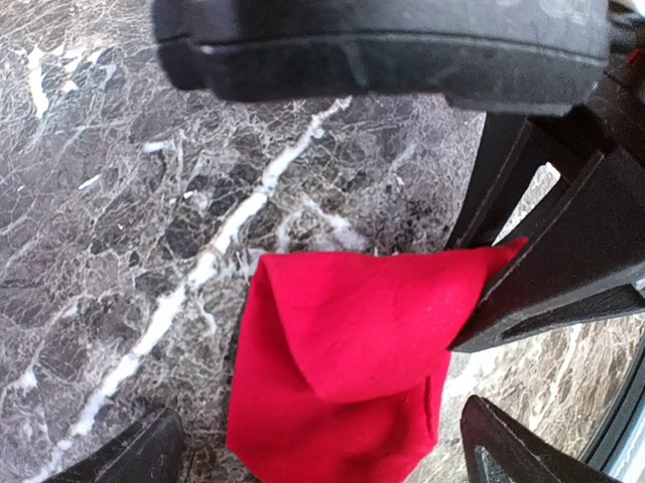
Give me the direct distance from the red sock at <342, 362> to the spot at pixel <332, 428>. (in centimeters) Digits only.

3.8

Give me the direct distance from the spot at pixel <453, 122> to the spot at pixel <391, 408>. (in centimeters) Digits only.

12.2

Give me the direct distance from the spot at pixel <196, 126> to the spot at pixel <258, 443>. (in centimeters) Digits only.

10.9

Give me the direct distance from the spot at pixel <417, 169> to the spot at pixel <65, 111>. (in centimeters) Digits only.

14.0

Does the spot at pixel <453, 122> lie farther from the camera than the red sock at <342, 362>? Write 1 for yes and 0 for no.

1

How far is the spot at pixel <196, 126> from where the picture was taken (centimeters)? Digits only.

11.3

